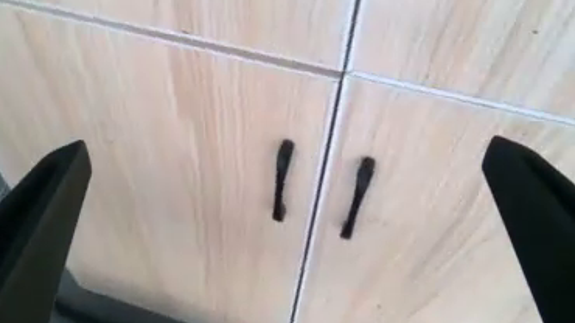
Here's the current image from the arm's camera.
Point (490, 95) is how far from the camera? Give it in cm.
Around 32.0 centimeters.
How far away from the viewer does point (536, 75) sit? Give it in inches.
Estimated at 11.8 inches.
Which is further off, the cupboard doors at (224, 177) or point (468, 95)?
The cupboard doors at (224, 177), it's more distant.
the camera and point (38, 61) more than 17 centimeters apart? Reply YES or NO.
YES
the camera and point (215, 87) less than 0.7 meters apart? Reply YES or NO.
YES
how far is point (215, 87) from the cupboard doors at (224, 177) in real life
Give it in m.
I'd say 0.129 meters.
